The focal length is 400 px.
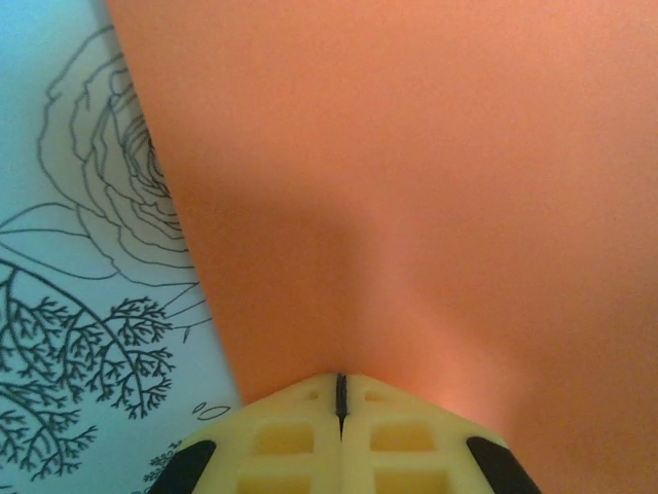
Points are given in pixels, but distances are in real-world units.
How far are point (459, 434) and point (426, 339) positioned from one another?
3.3 centimetres

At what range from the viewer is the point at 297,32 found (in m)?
0.061

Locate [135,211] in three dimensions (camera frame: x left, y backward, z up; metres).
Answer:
(0.030, -0.060, 0.005)

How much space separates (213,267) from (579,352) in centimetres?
9.6

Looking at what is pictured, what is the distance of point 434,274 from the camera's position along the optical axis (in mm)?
90

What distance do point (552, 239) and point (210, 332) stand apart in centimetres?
7.7

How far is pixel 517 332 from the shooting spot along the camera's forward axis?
0.333ft

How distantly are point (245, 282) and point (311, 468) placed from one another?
0.106 ft

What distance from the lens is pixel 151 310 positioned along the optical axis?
0.066 meters

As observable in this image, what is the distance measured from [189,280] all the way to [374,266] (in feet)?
0.121

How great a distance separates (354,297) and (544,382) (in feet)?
0.208

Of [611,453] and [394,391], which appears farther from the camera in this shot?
[611,453]

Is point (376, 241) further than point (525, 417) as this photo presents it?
No

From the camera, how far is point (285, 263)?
0.246 ft

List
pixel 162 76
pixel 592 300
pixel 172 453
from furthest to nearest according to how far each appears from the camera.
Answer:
1. pixel 592 300
2. pixel 172 453
3. pixel 162 76

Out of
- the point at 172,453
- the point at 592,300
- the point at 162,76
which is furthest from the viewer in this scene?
the point at 592,300

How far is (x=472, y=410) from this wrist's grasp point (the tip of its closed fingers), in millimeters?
39

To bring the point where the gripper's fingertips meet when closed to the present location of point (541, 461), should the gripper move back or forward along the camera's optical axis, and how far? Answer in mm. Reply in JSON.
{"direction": "forward", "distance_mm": 23}

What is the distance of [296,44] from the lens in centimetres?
6.2

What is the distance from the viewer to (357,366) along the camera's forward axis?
0.091 m

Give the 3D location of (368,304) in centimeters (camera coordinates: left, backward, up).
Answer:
(-0.8, -8.7, -1.2)

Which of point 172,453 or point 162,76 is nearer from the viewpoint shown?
point 162,76

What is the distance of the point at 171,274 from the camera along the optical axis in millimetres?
66

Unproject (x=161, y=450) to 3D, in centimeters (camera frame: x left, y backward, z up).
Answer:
(3.2, -7.5, -3.9)

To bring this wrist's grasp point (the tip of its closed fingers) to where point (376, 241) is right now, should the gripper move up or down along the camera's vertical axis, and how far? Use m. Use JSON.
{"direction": "up", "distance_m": 0.036}

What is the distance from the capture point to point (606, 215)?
0.300 ft

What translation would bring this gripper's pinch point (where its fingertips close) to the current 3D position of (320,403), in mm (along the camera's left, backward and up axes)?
(4, 18, 5)
